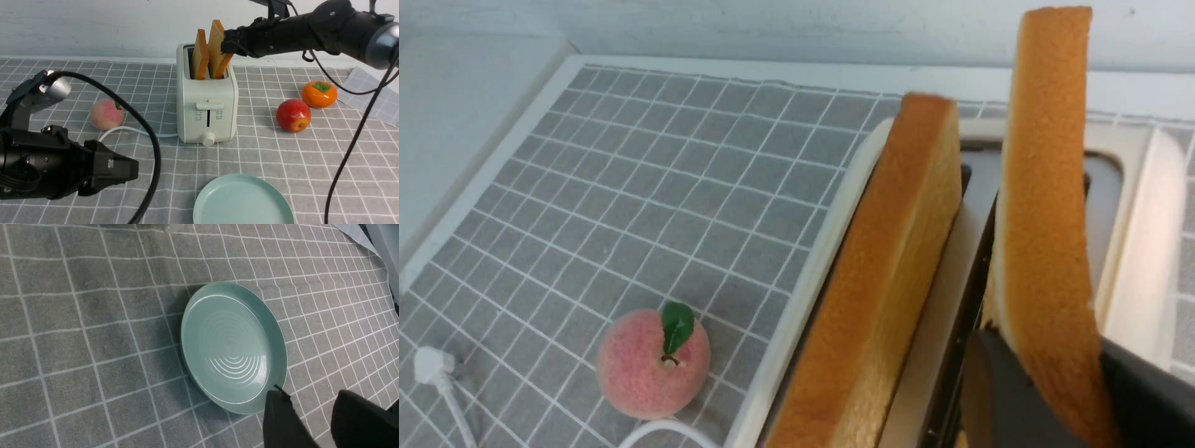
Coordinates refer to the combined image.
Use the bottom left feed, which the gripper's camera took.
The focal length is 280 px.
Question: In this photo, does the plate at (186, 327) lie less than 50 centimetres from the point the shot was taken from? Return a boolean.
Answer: true

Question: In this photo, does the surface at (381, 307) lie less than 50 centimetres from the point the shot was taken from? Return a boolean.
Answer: false

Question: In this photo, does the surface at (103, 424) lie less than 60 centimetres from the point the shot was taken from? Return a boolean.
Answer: true

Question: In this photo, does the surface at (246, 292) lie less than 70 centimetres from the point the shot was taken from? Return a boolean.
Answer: true

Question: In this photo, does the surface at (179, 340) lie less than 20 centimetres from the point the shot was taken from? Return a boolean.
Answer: false

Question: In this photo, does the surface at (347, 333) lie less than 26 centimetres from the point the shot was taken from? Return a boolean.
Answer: false

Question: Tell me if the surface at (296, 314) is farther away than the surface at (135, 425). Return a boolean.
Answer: true

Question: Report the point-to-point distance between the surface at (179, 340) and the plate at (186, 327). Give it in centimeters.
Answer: 2.9

